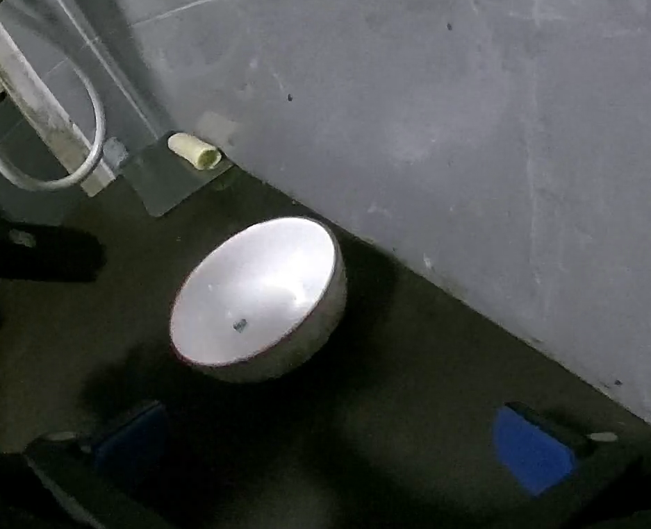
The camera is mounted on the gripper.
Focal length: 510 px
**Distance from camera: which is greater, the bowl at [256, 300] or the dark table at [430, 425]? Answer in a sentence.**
Of the bowl at [256, 300] and the dark table at [430, 425], the more remote from the camera is the bowl.

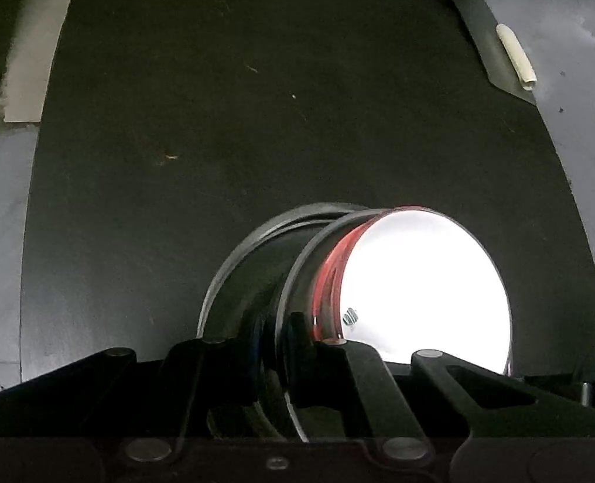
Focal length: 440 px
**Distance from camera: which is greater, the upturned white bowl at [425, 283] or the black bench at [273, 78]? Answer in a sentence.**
Of the upturned white bowl at [425, 283] and the black bench at [273, 78], the more remote from the camera is the black bench.

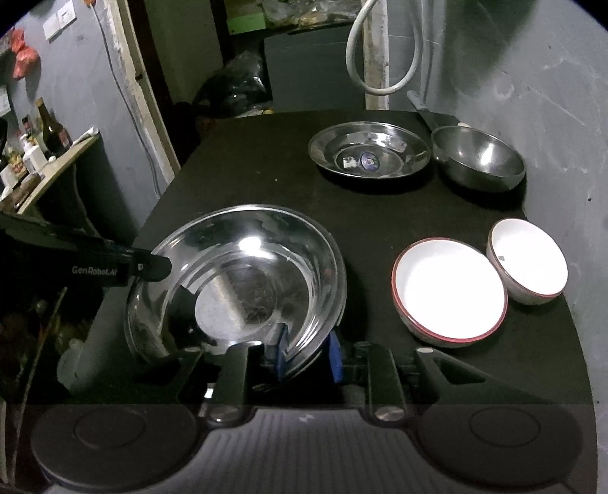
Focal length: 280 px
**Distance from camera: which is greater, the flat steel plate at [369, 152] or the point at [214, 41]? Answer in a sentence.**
Of the flat steel plate at [369, 152] and the point at [214, 41], the more remote from the camera is the point at [214, 41].

